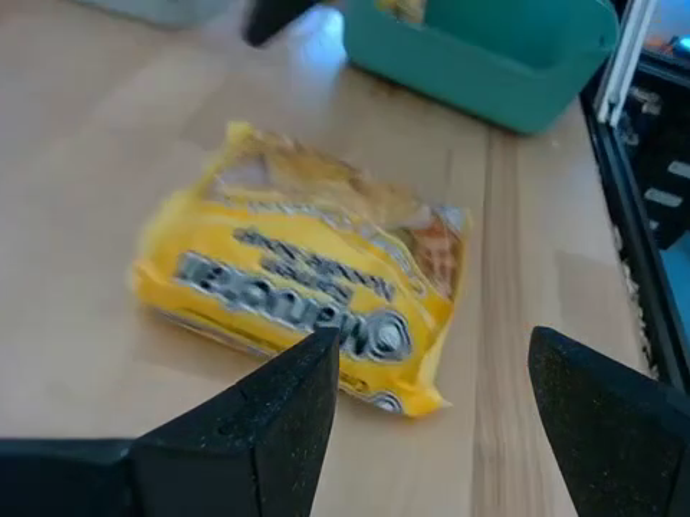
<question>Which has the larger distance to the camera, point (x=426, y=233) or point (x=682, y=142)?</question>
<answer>point (x=682, y=142)</answer>
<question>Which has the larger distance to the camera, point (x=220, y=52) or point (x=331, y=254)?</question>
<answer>point (x=220, y=52)</answer>
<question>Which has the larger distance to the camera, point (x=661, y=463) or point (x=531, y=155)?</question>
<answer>point (x=531, y=155)</answer>
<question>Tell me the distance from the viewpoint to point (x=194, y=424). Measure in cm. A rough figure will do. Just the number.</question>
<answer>6</answer>
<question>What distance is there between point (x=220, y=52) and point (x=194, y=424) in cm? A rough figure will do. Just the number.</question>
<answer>35</answer>
